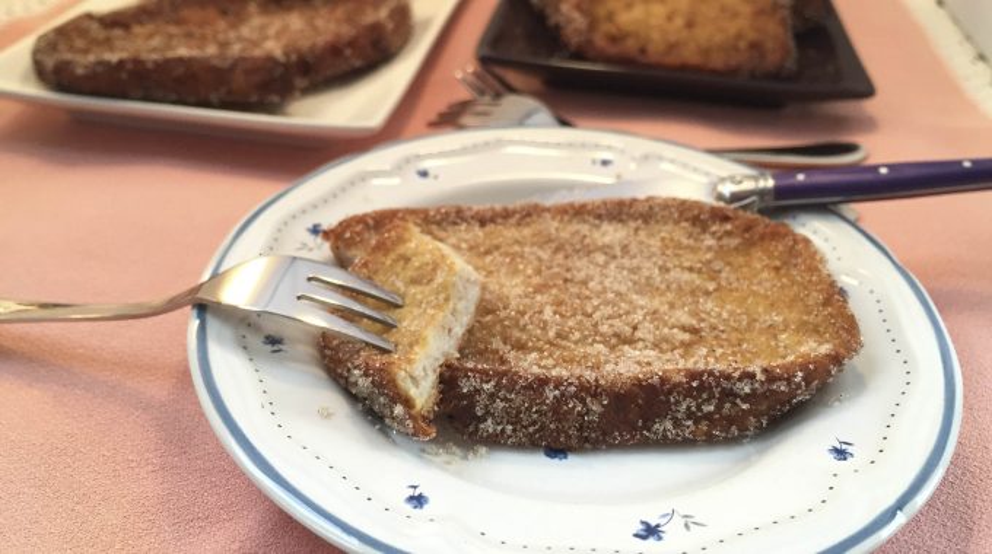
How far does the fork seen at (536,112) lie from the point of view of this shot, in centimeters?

About 41.8 centimeters.

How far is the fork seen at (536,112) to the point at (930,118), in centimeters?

My estimate is 15.1 centimeters.

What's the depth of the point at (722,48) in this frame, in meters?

I'd say 0.438 meters.

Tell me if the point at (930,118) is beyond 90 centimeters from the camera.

no

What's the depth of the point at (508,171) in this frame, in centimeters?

Approximately 36.6 centimeters.

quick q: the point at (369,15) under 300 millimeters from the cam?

no

